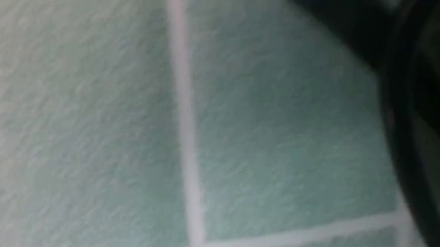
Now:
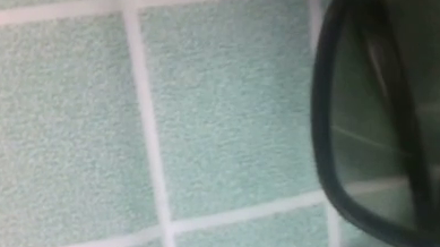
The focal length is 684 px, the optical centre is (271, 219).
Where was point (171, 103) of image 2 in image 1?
[216, 94]
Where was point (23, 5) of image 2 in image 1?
out of view
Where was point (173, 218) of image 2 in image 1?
[208, 238]
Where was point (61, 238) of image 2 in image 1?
out of view
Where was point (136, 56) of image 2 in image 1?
[176, 30]
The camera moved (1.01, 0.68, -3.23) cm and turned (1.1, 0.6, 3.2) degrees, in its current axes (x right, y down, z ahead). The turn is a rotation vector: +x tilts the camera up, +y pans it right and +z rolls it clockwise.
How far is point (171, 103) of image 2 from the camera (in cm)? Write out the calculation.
In image 1: (216, 94)
Lens distortion: small
Corrected for the turn = (216, 94) rotated by (-1.1, -0.6, -3.2) degrees = (202, 111)
Shift in x = 202 - 171 = 31 px
Pixels from centre = 202 - 271 = -69 px
Depth = (focal length * move right - pixels from centre * move ahead) / shift = (684 * 1.01 - (-69) * (-3.23)) / 31 = (690.84 - 222.87) / 31 = 467.97 / 31 = 15.1 cm
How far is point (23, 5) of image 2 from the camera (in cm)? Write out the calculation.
In image 1: out of view, so can't triangulate
Estimated depth ~ 13.2 cm
